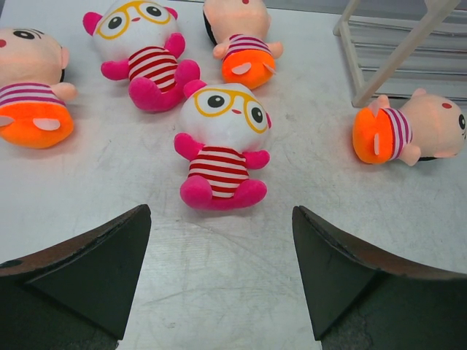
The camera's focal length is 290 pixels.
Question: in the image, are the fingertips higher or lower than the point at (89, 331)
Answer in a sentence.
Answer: The fingertips are higher in the image.

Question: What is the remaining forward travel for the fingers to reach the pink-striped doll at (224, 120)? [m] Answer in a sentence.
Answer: Ignoring sideways offset, the pink-striped doll at (224, 120) is ahead of the fingertips along the tool axis by 0.206 meters.

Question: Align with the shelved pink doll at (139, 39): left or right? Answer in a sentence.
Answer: Aligning the TCP with the shelved pink doll at (139, 39) requires a shift to the left.

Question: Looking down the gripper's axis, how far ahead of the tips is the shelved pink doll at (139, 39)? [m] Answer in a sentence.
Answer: The gripper's remaining advance to be level with the shelved pink doll at (139, 39) is 0.331 meters.

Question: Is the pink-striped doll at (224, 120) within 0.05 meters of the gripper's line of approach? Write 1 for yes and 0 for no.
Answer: 0

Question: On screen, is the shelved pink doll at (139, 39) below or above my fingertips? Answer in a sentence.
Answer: In the picture, the shelved pink doll at (139, 39) is above the fingertips.

